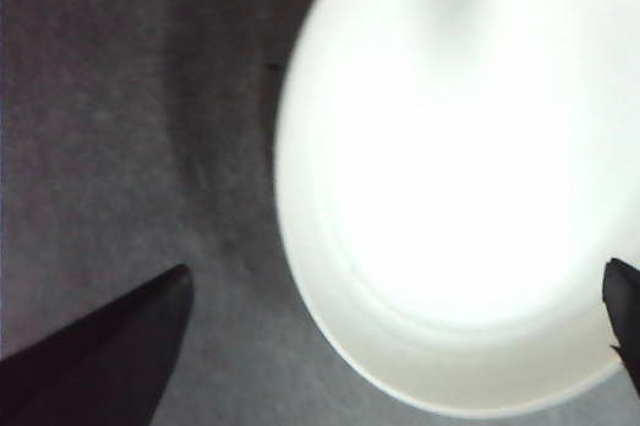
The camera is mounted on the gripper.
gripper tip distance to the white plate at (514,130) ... 11.1 cm
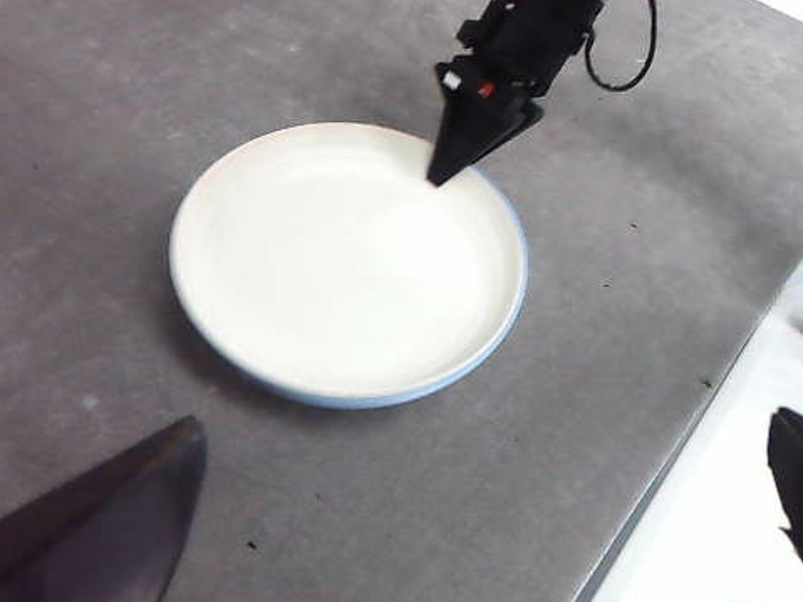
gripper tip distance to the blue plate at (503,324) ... 37.4 cm
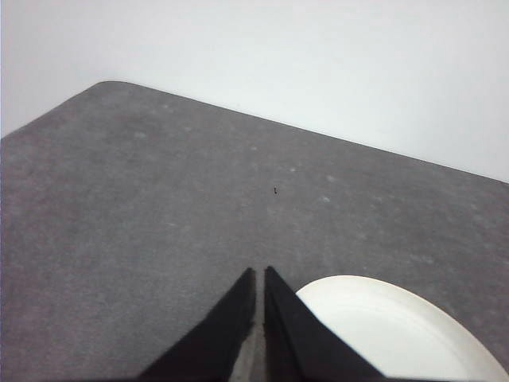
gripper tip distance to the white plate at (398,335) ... 26.8 cm
